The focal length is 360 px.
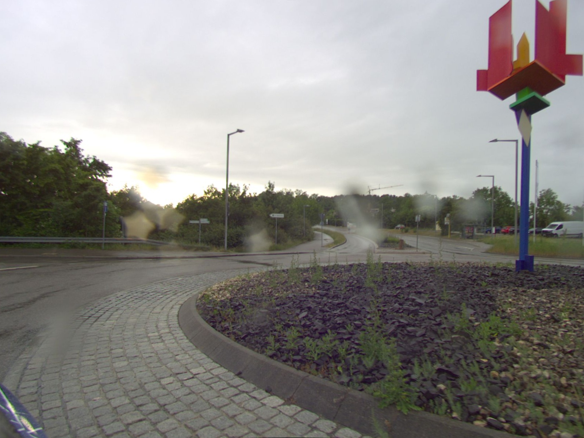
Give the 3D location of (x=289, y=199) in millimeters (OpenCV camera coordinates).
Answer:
(-277, -2588, 48629)

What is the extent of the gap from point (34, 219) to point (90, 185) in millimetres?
3820

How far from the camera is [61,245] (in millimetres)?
22785

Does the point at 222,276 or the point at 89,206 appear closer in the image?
the point at 222,276

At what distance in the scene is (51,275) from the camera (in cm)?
1260

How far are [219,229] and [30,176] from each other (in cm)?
1390

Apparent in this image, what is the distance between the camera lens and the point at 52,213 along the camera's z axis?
76.2 feet

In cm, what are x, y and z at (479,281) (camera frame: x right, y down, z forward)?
(381, 124, 742)

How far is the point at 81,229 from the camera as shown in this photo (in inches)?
983

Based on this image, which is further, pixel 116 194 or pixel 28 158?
pixel 116 194

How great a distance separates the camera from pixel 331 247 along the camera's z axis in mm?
35624

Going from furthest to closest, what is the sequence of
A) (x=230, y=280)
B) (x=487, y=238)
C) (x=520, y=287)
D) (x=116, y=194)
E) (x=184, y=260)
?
1. (x=487, y=238)
2. (x=116, y=194)
3. (x=184, y=260)
4. (x=230, y=280)
5. (x=520, y=287)

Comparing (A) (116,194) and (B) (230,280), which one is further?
(A) (116,194)

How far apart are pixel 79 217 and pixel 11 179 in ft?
14.1

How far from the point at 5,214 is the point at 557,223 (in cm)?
6573

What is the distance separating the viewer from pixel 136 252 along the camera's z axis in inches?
907

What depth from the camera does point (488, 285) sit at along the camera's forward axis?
715cm

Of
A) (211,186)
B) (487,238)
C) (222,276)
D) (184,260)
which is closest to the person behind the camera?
(222,276)

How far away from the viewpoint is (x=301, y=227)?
4955cm

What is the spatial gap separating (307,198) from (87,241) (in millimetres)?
50964

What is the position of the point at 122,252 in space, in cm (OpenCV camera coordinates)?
(-1035, 201, 2233)

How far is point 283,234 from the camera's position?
120 ft

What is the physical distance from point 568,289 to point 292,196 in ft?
143
